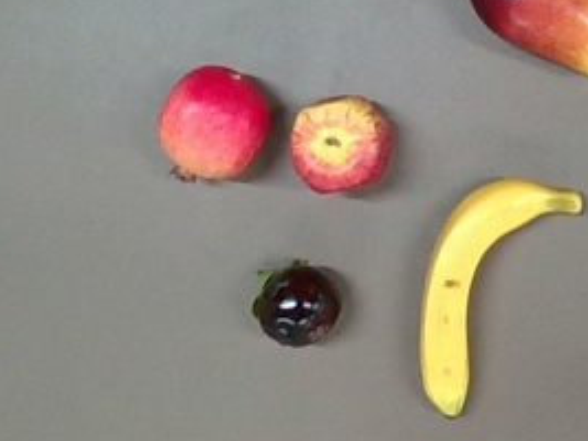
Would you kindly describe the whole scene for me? Two reddish round fruits sit side by side towards the upper left, with a shiny dark purple fruit with green leafy parts below them. A curved yellow banana lies on the right, and part of a red and yellow fruit is cut off at the top right corner. Everything rests on a plain grey surface.
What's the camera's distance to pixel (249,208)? about 673 mm
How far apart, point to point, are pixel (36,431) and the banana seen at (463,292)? about 375 mm
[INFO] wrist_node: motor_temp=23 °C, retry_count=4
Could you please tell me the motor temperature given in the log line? The motor temperature in the log line is 23 °C.
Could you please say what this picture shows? The picture shows several pieces of fruit, including a banana, spread out on a plain grey surface.
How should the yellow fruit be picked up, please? Grip it gently around the middle of its curve so that it doesn't bruise.
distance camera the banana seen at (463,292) about 600 mm
